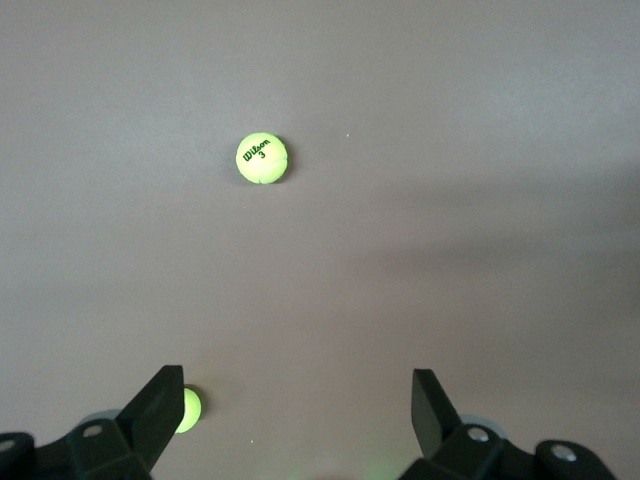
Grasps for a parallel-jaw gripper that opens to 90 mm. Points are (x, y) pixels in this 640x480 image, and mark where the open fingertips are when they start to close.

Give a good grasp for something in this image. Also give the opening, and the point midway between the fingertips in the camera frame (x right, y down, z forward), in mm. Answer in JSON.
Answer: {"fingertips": [[262, 190], [263, 125]], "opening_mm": 87, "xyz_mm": [-82, -117, 528]}

